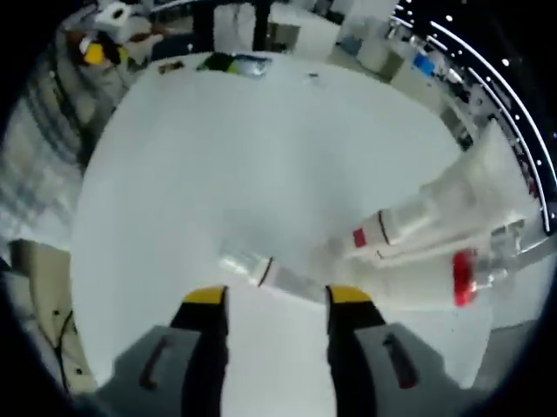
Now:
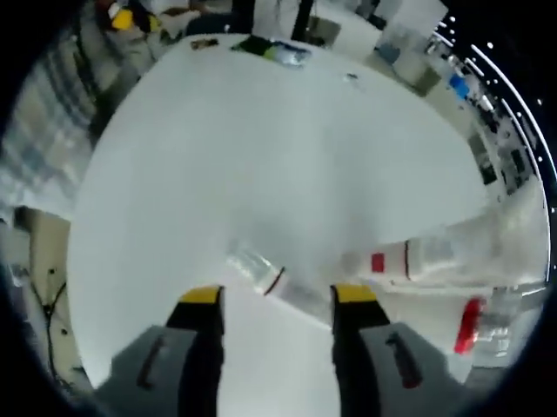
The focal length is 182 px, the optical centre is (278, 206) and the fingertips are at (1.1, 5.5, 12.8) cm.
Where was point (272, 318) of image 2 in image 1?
[269, 307]
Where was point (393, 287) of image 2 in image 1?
[382, 261]
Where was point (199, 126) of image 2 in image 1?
[176, 144]
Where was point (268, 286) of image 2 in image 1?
[261, 276]
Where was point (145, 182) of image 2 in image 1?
[134, 201]
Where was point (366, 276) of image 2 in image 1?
[352, 254]
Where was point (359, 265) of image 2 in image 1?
[344, 246]
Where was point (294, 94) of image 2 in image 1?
[260, 101]
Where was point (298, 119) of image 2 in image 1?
[267, 124]
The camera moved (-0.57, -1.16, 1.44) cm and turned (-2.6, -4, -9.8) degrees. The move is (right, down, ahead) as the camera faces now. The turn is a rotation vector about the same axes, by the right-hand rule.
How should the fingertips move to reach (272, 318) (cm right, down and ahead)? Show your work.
Match in image 1: (269, 307)
Lens distortion: too large to triangulate
Depth ~ 14.0 cm
Right of the camera ~ -0.5 cm
Down from the camera ~ 10.0 cm
From the fingertips = (right, down, depth) - fingertips = (-0.5, 10.0, 14.0) - (1.1, 5.5, 12.8) = (-1.6, 4.5, 1.2) cm
Between the fingers? no
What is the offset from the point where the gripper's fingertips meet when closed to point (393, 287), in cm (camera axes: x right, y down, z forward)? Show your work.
Match in image 1: (382, 261)
Lens distortion: too large to triangulate
Depth ~ 13.8 cm
Right of the camera ~ 11.3 cm
Down from the camera ~ 8.0 cm
From the fingertips = (right, down, depth) - fingertips = (11.3, 8.0, 13.8) - (1.1, 5.5, 12.8) = (10.2, 2.5, 1.0) cm
Between the fingers? no
